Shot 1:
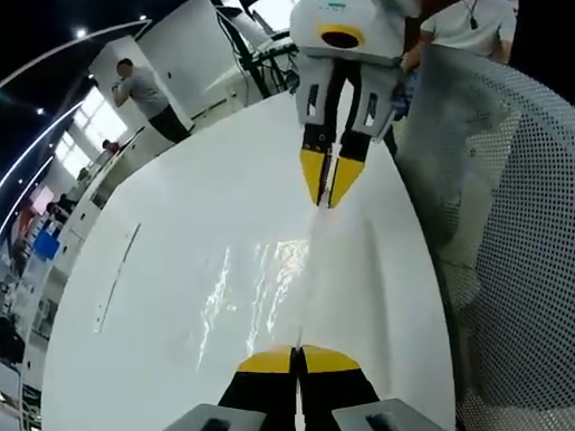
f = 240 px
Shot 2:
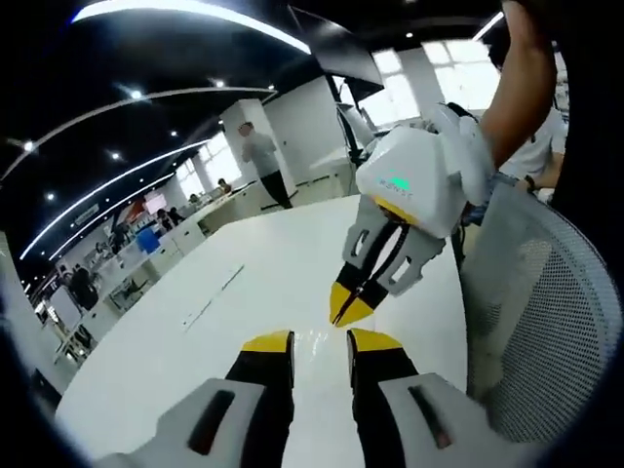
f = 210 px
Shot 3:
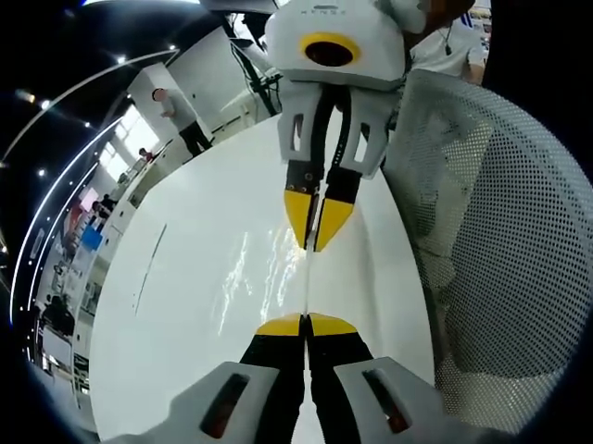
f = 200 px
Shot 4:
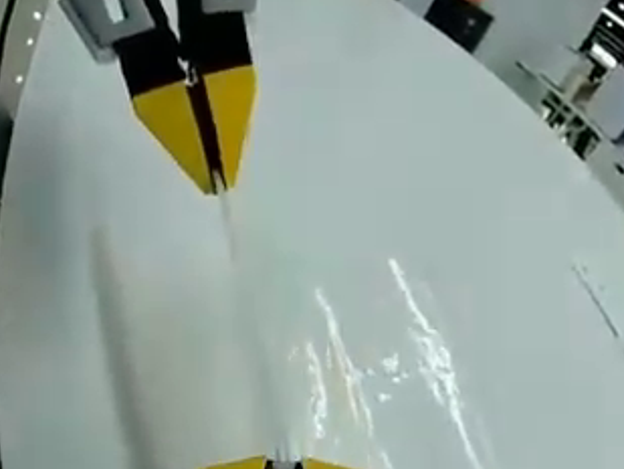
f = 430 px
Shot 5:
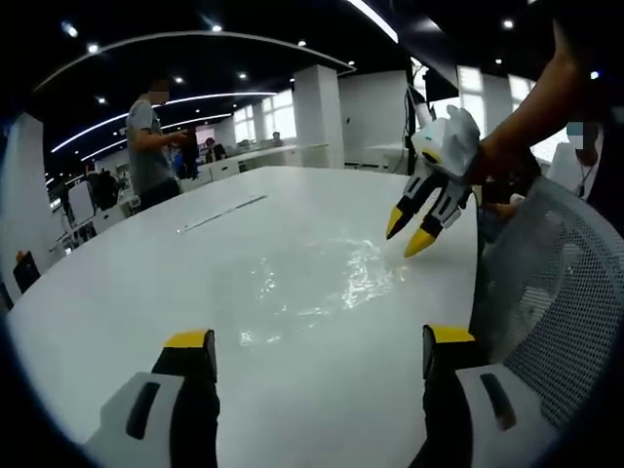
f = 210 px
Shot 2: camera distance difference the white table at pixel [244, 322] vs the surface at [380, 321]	10 cm
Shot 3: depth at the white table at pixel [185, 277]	32 cm
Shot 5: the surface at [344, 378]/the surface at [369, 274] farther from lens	the surface at [369, 274]
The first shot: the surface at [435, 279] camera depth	18 cm
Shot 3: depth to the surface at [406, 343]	14 cm
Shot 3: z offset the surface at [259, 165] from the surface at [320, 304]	26 cm
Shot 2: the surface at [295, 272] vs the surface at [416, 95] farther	the surface at [416, 95]
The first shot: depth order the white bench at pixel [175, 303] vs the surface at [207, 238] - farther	the surface at [207, 238]
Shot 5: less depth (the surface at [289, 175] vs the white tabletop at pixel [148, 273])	the white tabletop at pixel [148, 273]
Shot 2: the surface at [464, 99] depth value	284 cm
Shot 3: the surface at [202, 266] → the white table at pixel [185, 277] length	5 cm
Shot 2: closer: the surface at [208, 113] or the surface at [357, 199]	the surface at [357, 199]
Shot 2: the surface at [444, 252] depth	36 cm
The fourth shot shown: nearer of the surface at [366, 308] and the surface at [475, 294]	the surface at [366, 308]
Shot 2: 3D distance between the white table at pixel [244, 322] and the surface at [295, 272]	18 cm
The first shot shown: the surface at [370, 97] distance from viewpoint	16 cm
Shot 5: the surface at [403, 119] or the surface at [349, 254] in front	the surface at [349, 254]
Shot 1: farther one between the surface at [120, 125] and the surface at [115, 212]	the surface at [120, 125]
